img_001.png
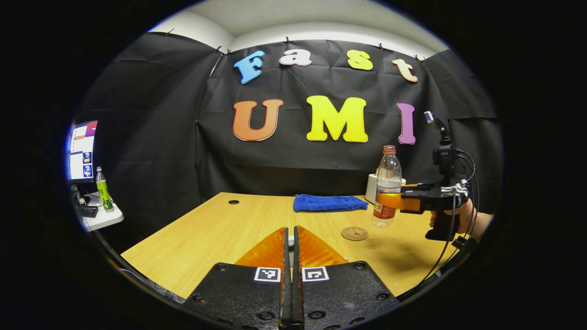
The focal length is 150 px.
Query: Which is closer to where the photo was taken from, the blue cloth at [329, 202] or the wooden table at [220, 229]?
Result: the wooden table
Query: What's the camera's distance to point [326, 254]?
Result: approx. 3.6 inches
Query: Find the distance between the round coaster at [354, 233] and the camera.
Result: approx. 15.4 inches
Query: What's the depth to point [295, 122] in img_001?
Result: approx. 31.2 inches
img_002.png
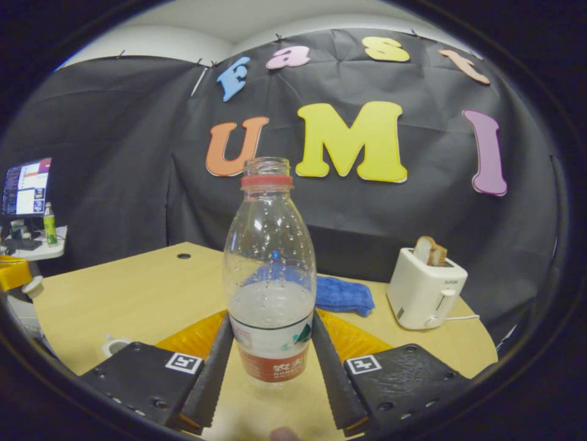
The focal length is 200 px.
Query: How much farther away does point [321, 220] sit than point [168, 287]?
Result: approx. 6.5 inches
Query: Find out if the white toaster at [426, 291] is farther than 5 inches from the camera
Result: yes
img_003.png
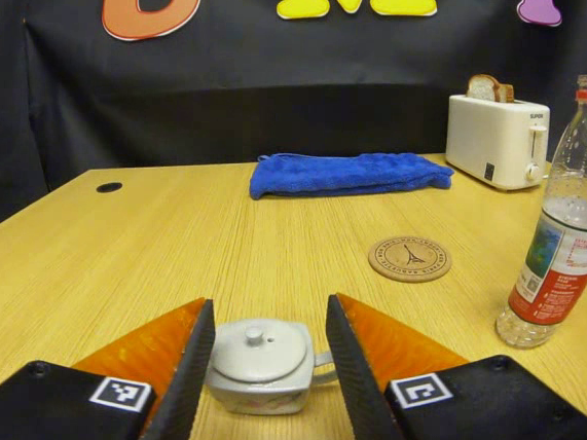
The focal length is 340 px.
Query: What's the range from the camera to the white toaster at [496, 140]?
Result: approx. 17.1 inches
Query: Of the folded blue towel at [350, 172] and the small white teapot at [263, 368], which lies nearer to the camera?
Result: the small white teapot
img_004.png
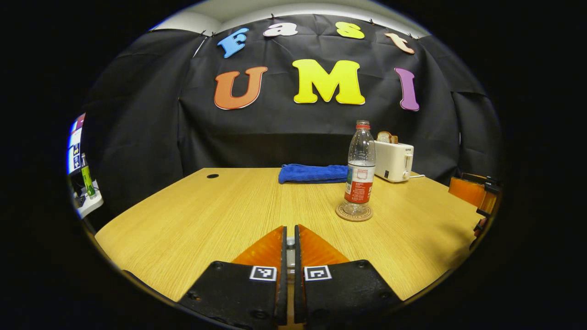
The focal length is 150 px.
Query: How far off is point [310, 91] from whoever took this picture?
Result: approx. 24.0 inches
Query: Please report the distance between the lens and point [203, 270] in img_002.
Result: approx. 22.2 inches
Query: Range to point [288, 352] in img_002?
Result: approx. 3.7 inches
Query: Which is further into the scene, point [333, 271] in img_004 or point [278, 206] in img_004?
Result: point [278, 206] in img_004
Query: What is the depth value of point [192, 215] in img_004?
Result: approx. 10.9 inches
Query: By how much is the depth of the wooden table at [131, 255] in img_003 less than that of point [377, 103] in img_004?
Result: 8.4 inches
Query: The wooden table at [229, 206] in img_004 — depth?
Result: approx. 13.2 inches
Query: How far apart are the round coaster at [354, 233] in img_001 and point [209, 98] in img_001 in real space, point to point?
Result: approx. 46.4 inches
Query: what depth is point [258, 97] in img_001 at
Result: approx. 32.4 inches
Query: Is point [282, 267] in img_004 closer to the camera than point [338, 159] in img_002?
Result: yes
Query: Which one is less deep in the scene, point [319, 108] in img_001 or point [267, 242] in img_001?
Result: point [267, 242] in img_001
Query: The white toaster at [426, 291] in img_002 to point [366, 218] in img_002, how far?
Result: approx. 11.2 inches
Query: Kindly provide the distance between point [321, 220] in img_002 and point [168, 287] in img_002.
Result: approx. 19.0 inches
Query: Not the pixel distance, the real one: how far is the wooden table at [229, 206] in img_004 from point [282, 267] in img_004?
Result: approx. 11.8 inches
